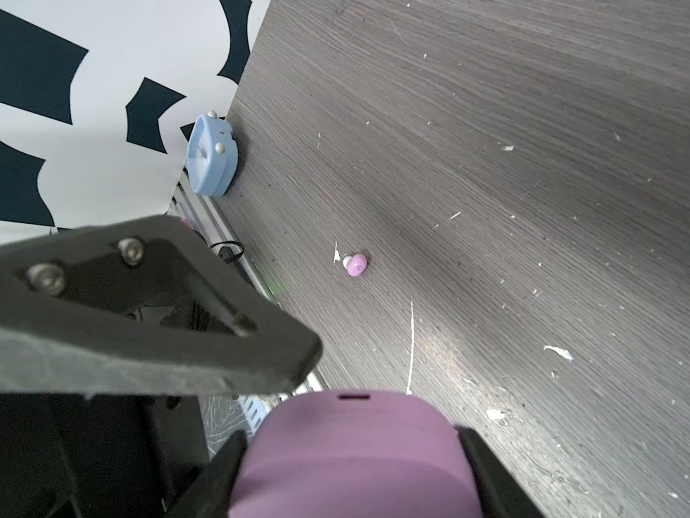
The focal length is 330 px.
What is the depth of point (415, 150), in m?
0.286
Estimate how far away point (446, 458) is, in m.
0.071
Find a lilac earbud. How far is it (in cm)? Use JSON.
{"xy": [353, 263], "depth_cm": 30.6}
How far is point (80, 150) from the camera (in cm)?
48.3
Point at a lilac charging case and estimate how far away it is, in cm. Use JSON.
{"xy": [356, 469], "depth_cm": 6.8}
